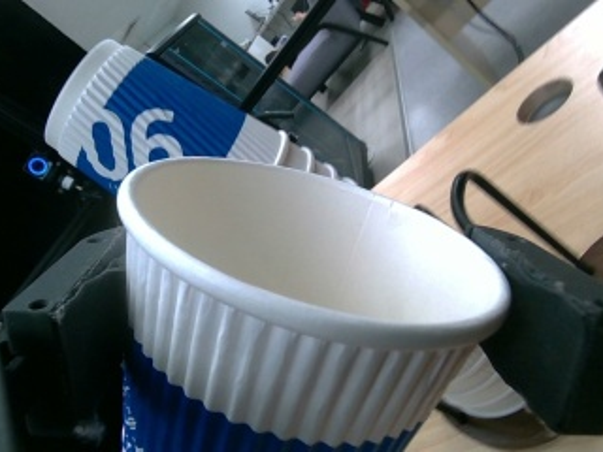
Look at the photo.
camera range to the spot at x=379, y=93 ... 2647 millimetres
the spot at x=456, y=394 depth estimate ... 248 millimetres
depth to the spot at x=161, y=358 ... 64 millimetres
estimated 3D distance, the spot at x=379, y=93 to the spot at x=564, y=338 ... 2753 millimetres
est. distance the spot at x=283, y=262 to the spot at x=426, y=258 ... 38 millimetres
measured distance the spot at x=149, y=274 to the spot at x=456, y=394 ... 238 millimetres
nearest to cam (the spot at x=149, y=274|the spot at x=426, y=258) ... the spot at x=149, y=274
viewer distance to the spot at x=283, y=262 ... 115 millimetres
